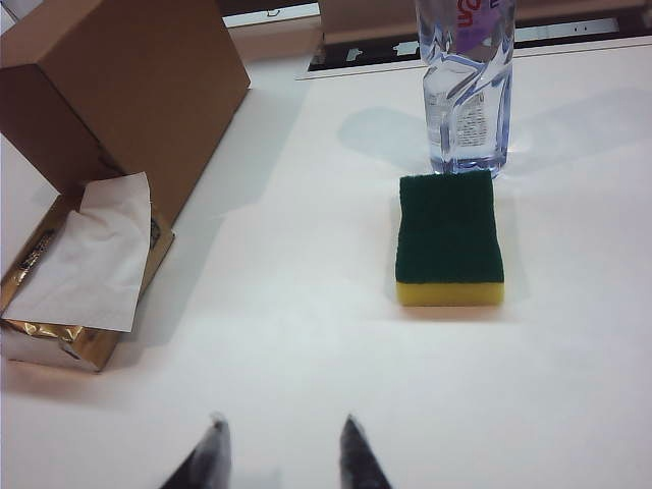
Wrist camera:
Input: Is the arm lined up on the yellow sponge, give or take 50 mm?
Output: no
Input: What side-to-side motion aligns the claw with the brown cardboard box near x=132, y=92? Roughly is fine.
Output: 163 mm left
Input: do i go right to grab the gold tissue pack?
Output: no
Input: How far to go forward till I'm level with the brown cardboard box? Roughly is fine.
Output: about 329 mm
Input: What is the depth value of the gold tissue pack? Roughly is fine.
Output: about 342 mm
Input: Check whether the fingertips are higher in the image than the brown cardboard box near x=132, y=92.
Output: no
